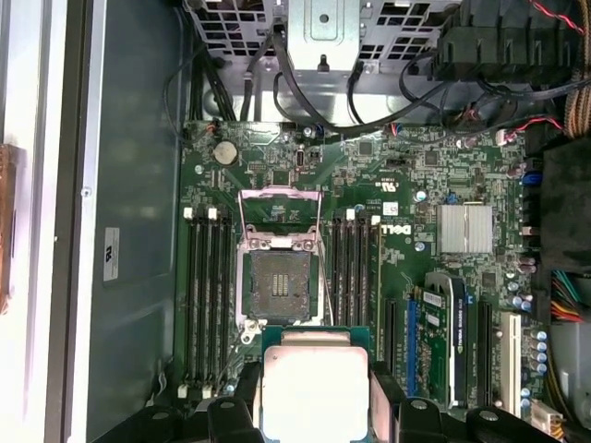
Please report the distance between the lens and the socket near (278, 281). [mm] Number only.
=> 317
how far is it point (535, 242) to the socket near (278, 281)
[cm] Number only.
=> 22.4
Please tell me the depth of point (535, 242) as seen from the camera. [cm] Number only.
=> 31.3
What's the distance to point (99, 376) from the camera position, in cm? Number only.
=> 20.0
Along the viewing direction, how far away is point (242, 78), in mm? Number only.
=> 343
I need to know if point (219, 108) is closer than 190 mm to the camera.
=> no
